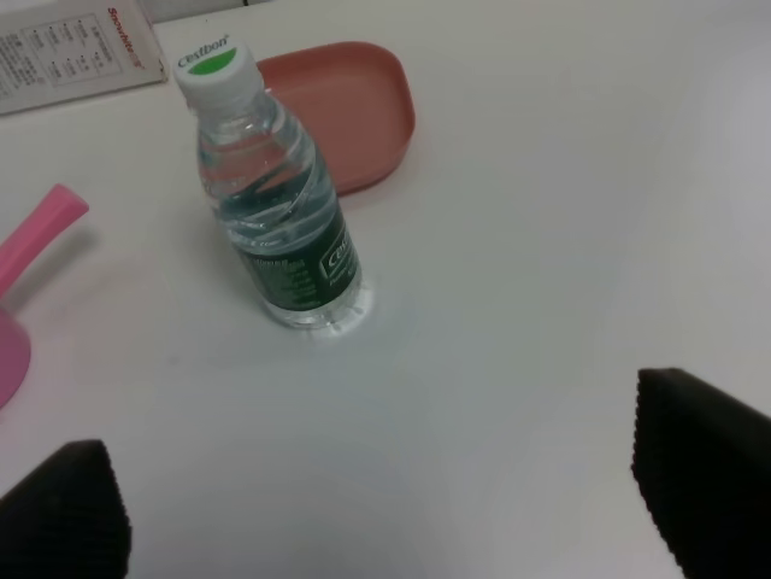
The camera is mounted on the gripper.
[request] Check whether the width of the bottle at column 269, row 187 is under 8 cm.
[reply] Yes
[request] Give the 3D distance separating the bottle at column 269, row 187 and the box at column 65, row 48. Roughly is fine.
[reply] 28 cm
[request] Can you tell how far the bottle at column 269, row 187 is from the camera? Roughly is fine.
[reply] 30 cm
